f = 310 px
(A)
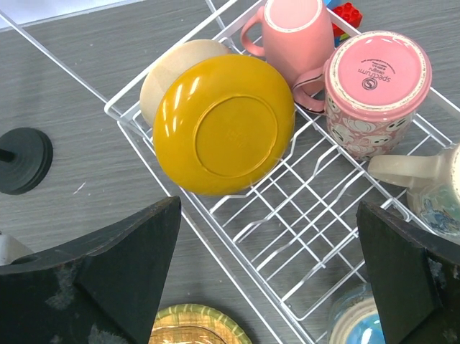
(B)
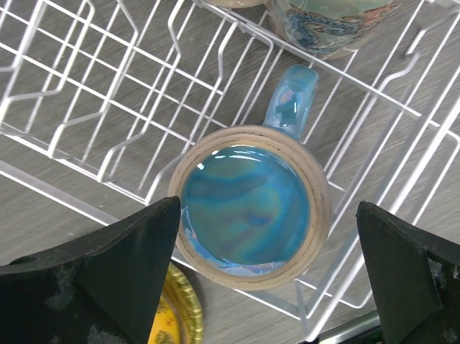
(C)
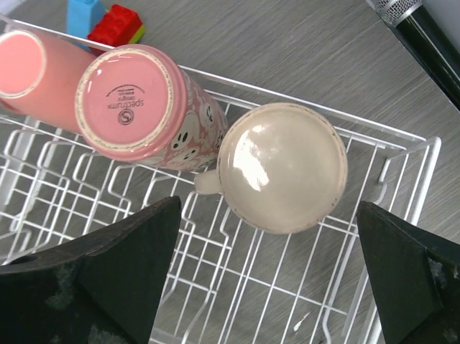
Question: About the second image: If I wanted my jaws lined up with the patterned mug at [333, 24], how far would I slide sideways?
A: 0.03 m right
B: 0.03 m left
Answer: A

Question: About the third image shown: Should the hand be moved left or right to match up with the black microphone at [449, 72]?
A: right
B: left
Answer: A

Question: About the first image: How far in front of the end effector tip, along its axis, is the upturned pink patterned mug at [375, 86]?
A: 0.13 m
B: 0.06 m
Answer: A

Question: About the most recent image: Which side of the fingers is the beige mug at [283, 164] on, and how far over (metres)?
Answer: 0.01 m right.

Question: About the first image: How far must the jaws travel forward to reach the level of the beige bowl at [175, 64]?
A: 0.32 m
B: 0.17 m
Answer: B

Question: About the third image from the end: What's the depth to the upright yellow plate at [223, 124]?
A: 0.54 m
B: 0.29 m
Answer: B

